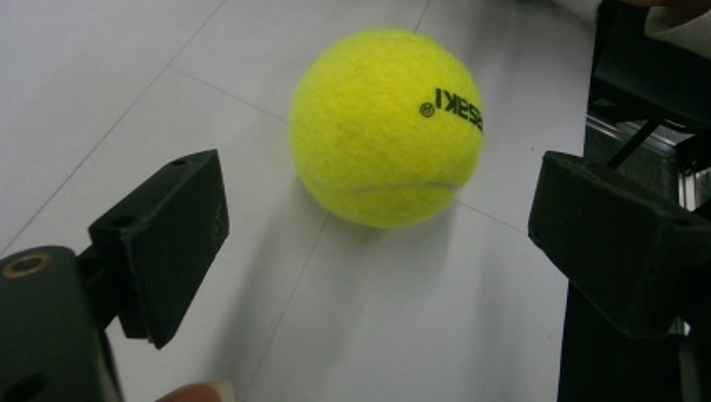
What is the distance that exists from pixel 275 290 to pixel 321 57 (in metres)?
0.08

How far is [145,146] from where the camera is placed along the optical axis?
0.14 m

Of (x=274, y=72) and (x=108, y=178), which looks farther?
(x=274, y=72)

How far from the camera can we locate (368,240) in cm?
14.9

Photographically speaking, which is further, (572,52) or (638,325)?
(572,52)

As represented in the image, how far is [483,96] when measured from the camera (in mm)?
195

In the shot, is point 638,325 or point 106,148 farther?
point 106,148

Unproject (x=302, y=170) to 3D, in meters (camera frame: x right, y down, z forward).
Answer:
(-0.017, -0.010, 0.120)

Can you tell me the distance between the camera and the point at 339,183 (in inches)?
4.28

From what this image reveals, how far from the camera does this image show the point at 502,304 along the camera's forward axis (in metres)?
0.15

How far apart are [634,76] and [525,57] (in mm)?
532

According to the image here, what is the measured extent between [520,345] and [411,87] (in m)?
0.11

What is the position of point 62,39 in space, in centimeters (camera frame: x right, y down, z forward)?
(-12.4, -6.9, 15.4)

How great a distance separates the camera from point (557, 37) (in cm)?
23.0

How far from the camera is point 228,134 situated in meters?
0.15

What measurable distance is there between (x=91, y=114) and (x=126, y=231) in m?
0.12

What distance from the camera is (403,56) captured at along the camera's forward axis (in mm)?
104
